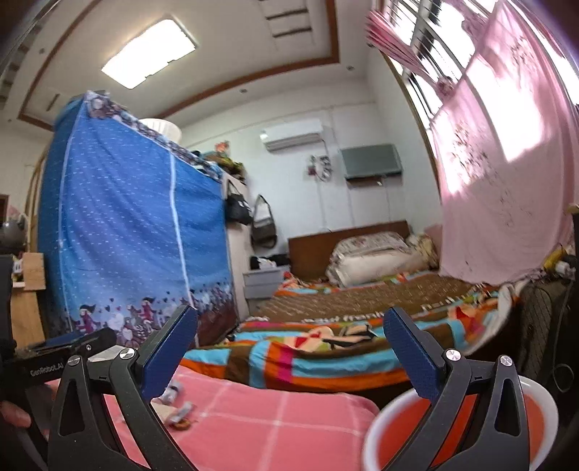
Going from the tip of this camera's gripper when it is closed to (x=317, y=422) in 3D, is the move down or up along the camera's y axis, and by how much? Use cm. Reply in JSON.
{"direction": "down", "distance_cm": 19.7}

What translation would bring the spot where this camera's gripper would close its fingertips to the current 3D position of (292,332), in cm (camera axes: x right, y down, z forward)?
(2.3, 32.5, 71.2)

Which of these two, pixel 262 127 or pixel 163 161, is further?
pixel 262 127

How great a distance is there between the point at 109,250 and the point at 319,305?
3.944ft

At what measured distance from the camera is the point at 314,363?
0.543 m

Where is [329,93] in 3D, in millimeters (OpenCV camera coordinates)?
(619, -2141, 2667)

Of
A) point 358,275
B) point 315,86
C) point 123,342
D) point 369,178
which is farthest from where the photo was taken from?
point 315,86

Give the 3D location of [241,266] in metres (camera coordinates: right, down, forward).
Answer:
(-0.469, 0.257, 2.299)

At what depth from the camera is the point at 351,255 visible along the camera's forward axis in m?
1.964

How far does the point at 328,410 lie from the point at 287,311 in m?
1.052

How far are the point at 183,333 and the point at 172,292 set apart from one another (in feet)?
3.930

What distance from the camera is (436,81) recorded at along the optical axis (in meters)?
1.022

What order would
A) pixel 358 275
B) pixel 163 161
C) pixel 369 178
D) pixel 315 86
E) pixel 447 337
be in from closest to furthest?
pixel 447 337
pixel 163 161
pixel 358 275
pixel 369 178
pixel 315 86

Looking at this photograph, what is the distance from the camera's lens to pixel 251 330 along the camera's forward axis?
3.004 feet

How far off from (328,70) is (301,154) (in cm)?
137.7

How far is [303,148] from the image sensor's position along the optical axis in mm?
2704

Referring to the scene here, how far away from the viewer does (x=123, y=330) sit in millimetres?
739

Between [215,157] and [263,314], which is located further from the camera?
[215,157]

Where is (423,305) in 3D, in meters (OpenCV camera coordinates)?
(0.642, 0.300, 0.872)

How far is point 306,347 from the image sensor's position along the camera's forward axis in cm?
60.3

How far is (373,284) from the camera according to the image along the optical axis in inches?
66.33

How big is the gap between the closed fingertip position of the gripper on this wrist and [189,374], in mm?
373

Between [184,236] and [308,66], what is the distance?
106.22 inches

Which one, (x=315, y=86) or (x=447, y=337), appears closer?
(x=447, y=337)

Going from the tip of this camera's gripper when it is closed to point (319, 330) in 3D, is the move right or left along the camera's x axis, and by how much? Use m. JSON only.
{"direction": "right", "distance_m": 0.130}

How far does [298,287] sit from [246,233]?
0.931m

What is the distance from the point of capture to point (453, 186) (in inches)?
48.49
